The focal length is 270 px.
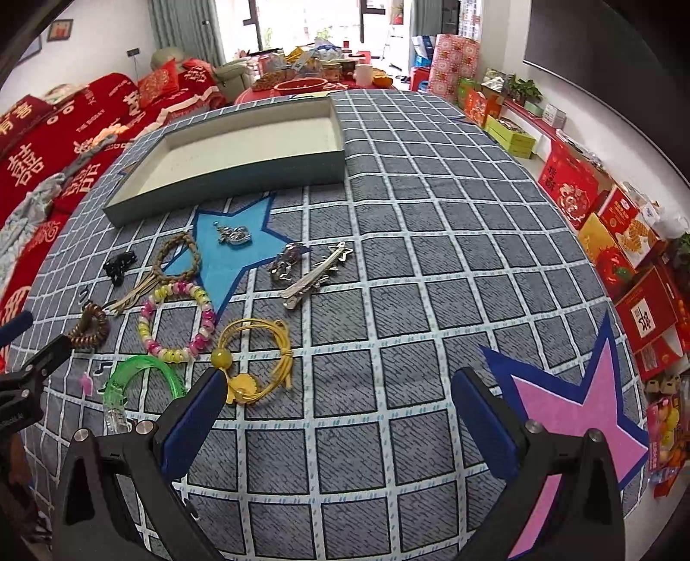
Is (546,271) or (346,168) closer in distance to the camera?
(546,271)

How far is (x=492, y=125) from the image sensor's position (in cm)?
140.8

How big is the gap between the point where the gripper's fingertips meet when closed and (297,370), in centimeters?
3.1

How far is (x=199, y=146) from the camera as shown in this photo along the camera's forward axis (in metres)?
0.33

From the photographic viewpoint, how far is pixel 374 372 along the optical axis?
0.473ft

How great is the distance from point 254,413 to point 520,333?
178 mm

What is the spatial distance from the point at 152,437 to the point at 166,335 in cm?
12.7

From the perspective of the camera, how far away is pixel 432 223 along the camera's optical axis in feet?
0.68

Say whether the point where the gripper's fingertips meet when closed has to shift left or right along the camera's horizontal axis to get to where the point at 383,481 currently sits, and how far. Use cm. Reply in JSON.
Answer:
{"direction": "right", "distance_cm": 2.2}

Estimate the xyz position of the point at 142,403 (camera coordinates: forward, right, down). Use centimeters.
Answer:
(13.3, -13.2, 7.4)

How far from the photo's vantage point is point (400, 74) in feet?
8.89

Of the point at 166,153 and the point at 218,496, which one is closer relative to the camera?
the point at 218,496

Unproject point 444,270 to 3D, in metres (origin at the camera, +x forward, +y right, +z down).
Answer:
(0.182, 0.078, -0.018)

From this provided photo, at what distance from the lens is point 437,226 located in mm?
206

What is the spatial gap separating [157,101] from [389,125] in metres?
2.08

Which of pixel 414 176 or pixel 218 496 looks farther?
pixel 414 176

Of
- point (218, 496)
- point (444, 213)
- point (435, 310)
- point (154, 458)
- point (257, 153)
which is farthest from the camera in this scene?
point (257, 153)

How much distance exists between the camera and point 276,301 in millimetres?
173

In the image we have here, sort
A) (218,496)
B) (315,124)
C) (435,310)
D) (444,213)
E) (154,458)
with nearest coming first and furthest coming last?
(154,458) → (218,496) → (435,310) → (444,213) → (315,124)

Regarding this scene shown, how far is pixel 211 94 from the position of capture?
1562 mm

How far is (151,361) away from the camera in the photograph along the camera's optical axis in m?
0.14

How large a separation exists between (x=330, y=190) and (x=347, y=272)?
9.8 cm

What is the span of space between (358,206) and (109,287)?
9.98 inches

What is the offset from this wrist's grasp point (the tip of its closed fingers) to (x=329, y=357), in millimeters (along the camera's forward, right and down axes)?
(21, -6, -1)

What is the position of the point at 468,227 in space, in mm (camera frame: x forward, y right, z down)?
(205, 114, -58)

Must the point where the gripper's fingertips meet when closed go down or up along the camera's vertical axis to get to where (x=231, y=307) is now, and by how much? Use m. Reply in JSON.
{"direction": "up", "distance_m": 0.028}

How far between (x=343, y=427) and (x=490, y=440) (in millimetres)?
81
